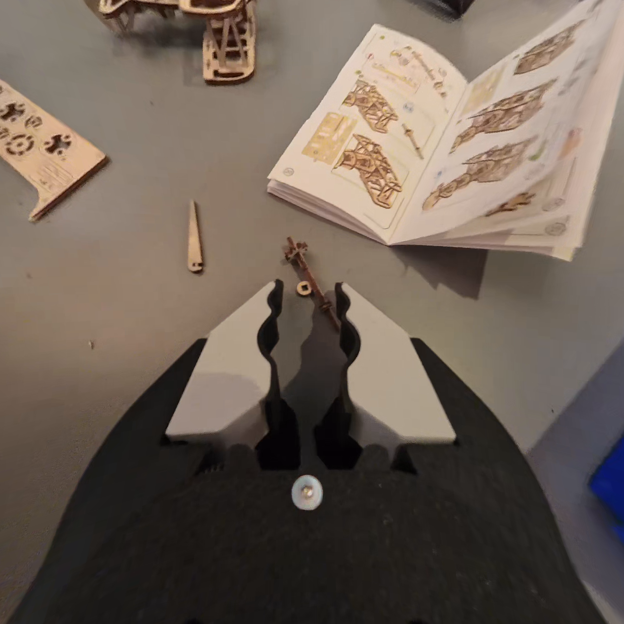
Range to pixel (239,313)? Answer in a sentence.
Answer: The camera's distance to pixel (239,313) comes out to 107 millimetres.
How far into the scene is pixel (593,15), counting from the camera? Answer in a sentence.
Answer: Pixel (593,15) appears at a camera distance of 139 millimetres.
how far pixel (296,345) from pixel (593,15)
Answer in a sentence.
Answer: Pixel (296,345) and pixel (593,15) are 238 millimetres apart.
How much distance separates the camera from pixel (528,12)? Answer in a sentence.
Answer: Seen from the camera, pixel (528,12) lies at a depth of 239 millimetres.
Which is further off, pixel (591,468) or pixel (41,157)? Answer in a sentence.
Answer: Of pixel (591,468) and pixel (41,157), the one farther from the camera is pixel (41,157).
